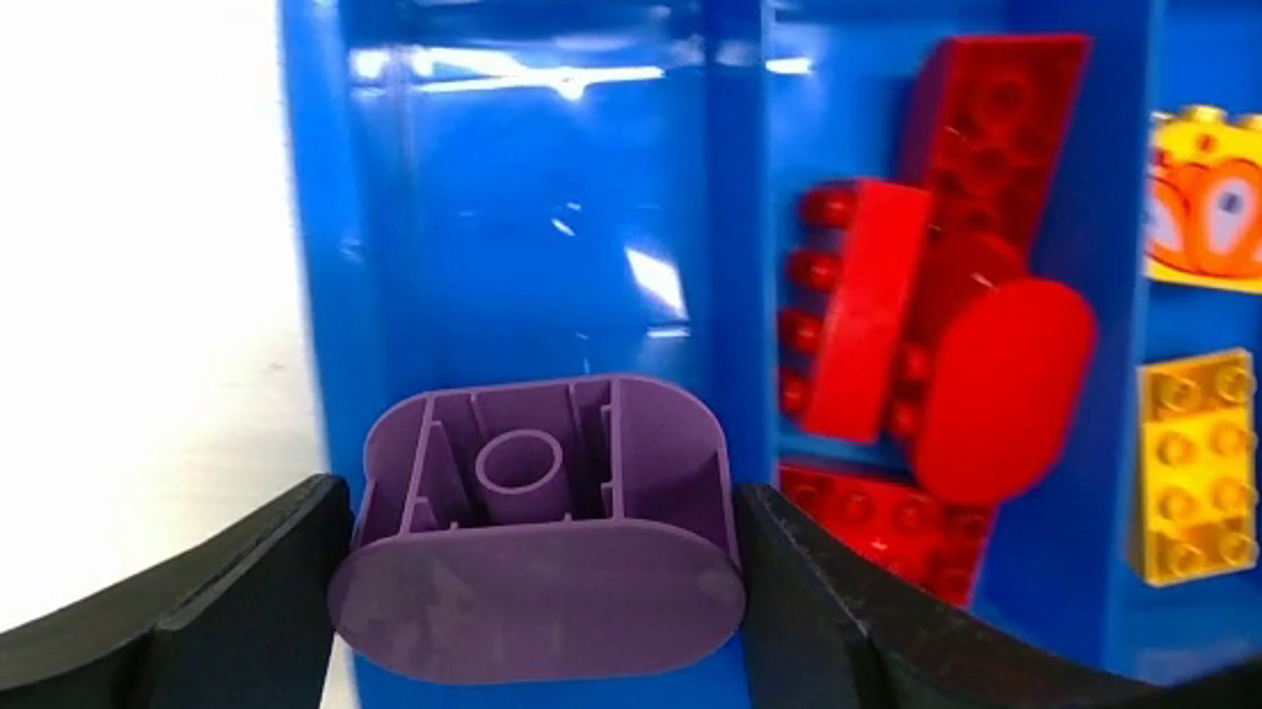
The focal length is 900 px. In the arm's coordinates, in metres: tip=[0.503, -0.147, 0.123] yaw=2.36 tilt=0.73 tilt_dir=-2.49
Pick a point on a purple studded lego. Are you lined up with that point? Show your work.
Purple studded lego: pixel (545, 538)
Going straight down, the gripper lands at: (537, 500)
Offset right in the image ≈ -0.001 m
Offset up in the image ≈ 0.003 m
Image right, in the arm's axes = (cos(yaw), sin(yaw)) = (cos(2.36), sin(2.36)) = (-0.710, 0.704)
Image up, in the arm's axes = (-sin(yaw), cos(yaw)) = (-0.704, -0.710)
Move = offset right × image right + offset up × image up = -0.001 × (-0.710, 0.704) + 0.003 × (-0.704, -0.710) = (-0.001, -0.003) m
New position = tip + move = (0.503, -0.147) + (-0.001, -0.003) = (0.502, -0.150) m
Length of the move = √((-0.001)² + (-0.003)²) = 0.003 m
Lined up (within 0.02 m)? 0.003 < 0.02, so yes
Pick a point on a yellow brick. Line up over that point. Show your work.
Yellow brick: pixel (1194, 529)
Going straight down, the gripper lands at: (537, 500)
Offset right in the image ≈ 0.190 m
Offset up in the image ≈ -0.037 m
Image right, in the arm's axes = (cos(yaw), sin(yaw)) = (cos(2.36), sin(2.36)) = (-0.710, 0.704)
Image up, in the arm's axes = (-sin(yaw), cos(yaw)) = (-0.704, -0.710)
Move = offset right × image right + offset up × image up = 0.190 × (-0.710, 0.704) + (-0.037) × (-0.704, -0.710) = (-0.109, 0.160) m
New position = tip + move = (0.503, -0.147) + (-0.109, 0.160) = (0.394, 0.013) m
Length of the move = √((-0.109)² + 0.160²) = 0.194 m
Already lined up (within 0.02 m)? 0.194 ≥ 0.02, so no
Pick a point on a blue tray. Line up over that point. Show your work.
Blue tray: pixel (579, 65)
Going straight down, the gripper lands at: (537, 500)
Offset right in the image ≈ 0.019 m
Offset up in the image ≈ 0.088 m
Image right, in the arm's axes = (cos(yaw), sin(yaw)) = (cos(2.36), sin(2.36)) = (-0.710, 0.704)
Image up, in the arm's axes = (-sin(yaw), cos(yaw)) = (-0.704, -0.710)
Move = offset right × image right + offset up × image up = 0.019 × (-0.710, 0.704) + 0.088 × (-0.704, -0.710) = (-0.075, -0.049) m
New position = tip + move = (0.503, -0.147) + (-0.075, -0.049) = (0.428, -0.196) m
Length of the move = √((-0.075)² + (-0.049)²) = 0.090 m
Already lined up (within 0.02 m)? 0.090 ≥ 0.02, so no
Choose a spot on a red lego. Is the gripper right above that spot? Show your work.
Red lego: pixel (853, 289)
Going straight down, the gripper lands at: (537, 500)
Offset right in the image ≈ 0.081 m
Offset up in the image ≈ 0.032 m
Image right, in the arm's axes = (cos(yaw), sin(yaw)) = (cos(2.36), sin(2.36)) = (-0.710, 0.704)
Image up, in the arm's axes = (-sin(yaw), cos(yaw)) = (-0.704, -0.710)
Move = offset right × image right + offset up × image up = 0.081 × (-0.710, 0.704) + 0.032 × (-0.704, -0.710) = (-0.080, 0.034) m
New position = tip + move = (0.503, -0.147) + (-0.080, 0.034) = (0.423, -0.113) m
Length of the move = √((-0.080)² + 0.034²) = 0.087 m
Lined up (within 0.02 m)? 0.087 ≥ 0.02, so no
